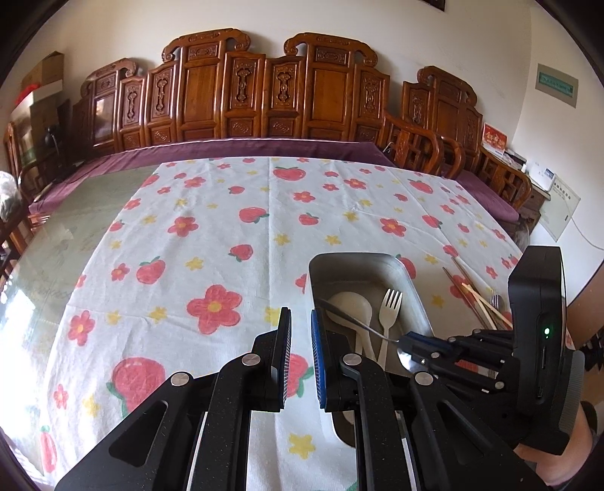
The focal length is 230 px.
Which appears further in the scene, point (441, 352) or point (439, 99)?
point (439, 99)

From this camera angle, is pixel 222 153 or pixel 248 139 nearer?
pixel 222 153

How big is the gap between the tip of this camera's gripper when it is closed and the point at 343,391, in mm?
65

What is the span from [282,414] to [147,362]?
6.22 inches

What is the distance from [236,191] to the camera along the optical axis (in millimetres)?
458

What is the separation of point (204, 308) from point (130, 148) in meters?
1.396

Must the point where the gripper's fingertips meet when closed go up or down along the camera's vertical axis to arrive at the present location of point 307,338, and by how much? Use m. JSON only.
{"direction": "down", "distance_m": 0.056}

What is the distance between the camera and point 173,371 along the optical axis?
199 millimetres

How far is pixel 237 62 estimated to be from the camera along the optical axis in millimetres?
875

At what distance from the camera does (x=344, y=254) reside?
27.4 cm

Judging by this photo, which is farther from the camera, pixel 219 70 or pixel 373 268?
pixel 219 70

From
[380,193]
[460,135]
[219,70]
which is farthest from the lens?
[460,135]

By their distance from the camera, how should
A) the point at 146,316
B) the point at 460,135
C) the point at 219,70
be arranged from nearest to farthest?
the point at 146,316
the point at 219,70
the point at 460,135

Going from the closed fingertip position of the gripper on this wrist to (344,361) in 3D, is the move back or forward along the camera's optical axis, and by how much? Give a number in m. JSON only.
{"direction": "back", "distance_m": 0.053}

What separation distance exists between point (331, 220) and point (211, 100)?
3.612 feet

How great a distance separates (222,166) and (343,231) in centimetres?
37.5

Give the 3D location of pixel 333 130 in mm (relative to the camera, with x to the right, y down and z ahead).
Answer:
(176, -695, 1139)

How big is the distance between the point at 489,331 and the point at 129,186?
735mm

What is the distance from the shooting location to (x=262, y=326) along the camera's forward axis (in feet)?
0.836

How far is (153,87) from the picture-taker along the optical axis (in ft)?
2.812

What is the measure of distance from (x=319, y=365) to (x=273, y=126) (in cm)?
127.0

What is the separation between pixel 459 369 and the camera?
0.118 m

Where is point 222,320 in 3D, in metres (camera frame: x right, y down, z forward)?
(-0.092, 0.074, 0.252)

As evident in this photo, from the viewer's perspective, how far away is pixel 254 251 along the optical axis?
33.9cm

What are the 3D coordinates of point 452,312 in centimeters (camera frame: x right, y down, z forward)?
(22.5, 8.3, 28.7)

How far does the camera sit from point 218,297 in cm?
27.5

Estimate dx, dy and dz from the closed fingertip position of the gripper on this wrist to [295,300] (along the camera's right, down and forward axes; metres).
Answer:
(-0.007, 0.019, 0.154)
